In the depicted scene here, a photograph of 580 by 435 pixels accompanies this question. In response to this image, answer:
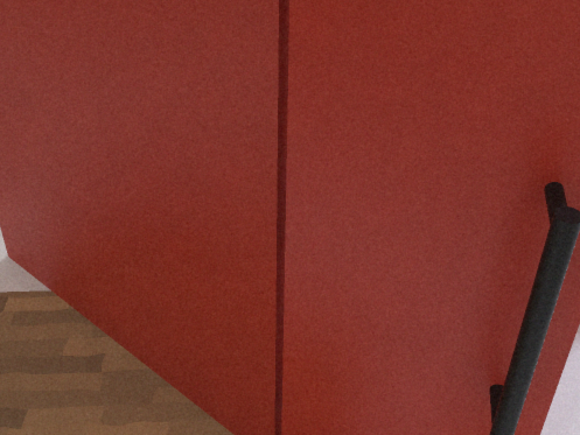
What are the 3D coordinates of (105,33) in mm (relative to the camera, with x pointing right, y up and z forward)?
(-92, 92, 392)

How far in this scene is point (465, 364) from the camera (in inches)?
15.70

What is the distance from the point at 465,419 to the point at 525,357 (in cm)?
10.0

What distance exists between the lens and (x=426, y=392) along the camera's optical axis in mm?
417

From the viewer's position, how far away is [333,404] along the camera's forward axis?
0.434 meters

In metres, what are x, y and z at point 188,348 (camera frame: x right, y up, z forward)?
(-0.064, -0.083, 0.497)

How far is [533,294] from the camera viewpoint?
320 millimetres

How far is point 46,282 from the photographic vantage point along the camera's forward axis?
61.3 cm

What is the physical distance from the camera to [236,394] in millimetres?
483

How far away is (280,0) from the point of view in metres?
0.301

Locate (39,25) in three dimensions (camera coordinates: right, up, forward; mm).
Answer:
(-138, 106, 432)

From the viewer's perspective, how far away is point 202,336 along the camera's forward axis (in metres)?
0.477

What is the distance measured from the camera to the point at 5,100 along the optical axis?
0.507 m
